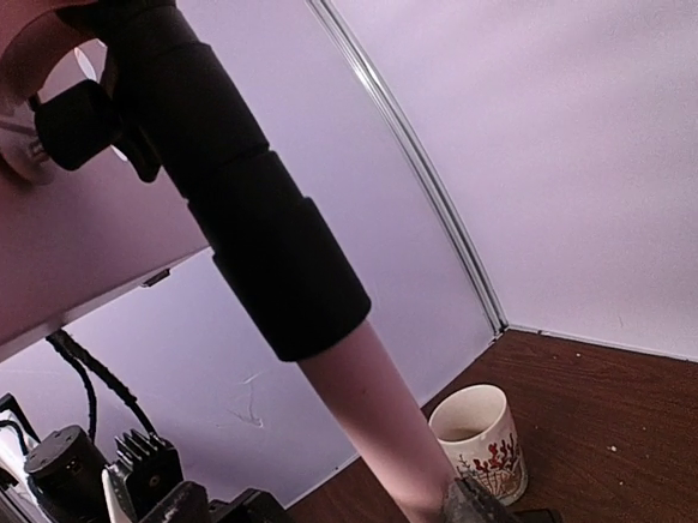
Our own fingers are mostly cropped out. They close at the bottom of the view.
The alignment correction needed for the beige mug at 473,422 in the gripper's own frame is 18.2 centimeters to the right and 24.2 centimeters down.
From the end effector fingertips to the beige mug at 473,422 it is 41.4 centimeters.
